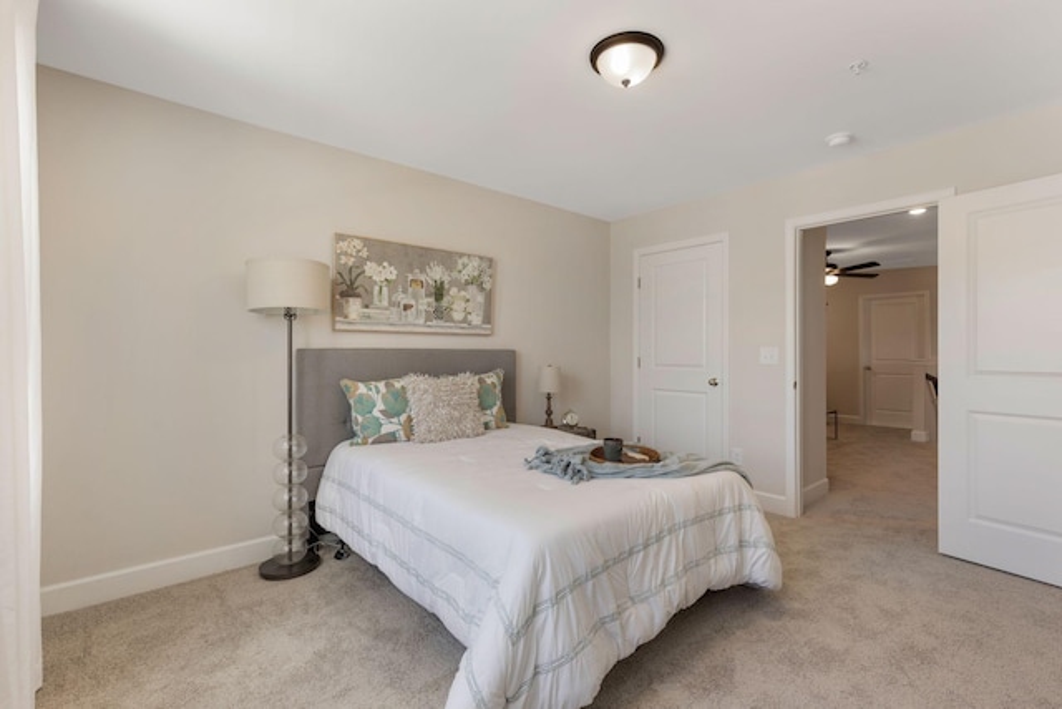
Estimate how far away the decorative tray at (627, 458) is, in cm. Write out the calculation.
Edge pixels: (589, 454), (660, 454)
Real span ≈ 34.5 cm
Apparent span = 660 - 589 = 71 px
Focal length ≈ 480 px
Depth = focal length * real span / apparent span = 480 * 34.5 / 71 = 233.2 cm
